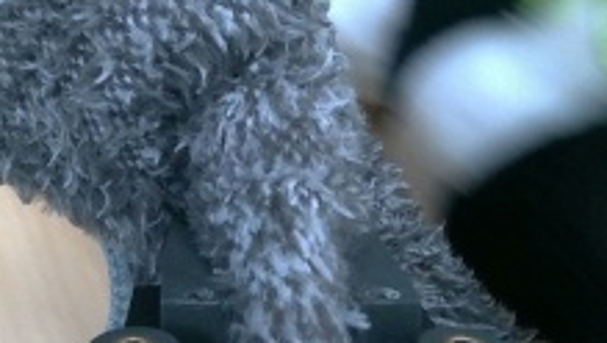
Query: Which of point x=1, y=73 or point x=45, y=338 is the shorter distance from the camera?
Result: point x=1, y=73
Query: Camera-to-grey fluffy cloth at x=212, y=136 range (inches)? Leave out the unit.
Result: 3.5
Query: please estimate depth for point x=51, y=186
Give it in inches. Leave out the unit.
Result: 3.7
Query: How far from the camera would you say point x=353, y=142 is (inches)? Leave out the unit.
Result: 3.6
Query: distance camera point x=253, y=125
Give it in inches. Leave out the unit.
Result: 3.5
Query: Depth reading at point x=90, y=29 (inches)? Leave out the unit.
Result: 3.6
